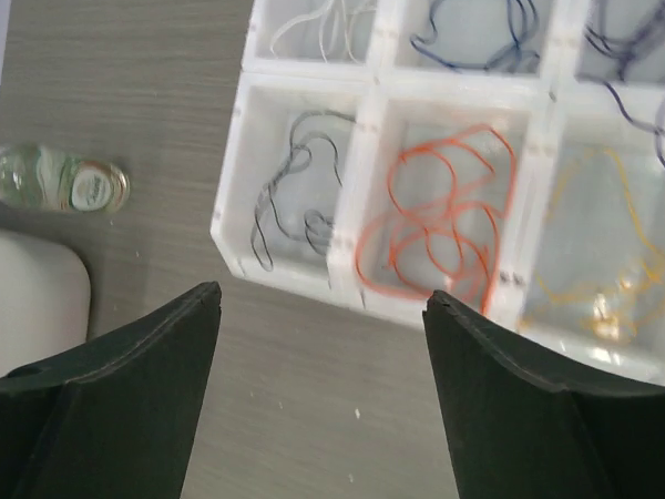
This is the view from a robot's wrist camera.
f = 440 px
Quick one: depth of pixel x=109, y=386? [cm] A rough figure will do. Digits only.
8
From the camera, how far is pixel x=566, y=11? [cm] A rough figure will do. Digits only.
27
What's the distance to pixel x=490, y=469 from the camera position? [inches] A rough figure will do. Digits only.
4
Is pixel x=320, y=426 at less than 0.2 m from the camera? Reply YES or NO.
NO
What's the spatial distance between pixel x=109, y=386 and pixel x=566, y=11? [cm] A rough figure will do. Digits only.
33
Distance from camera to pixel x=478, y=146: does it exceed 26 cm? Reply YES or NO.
YES
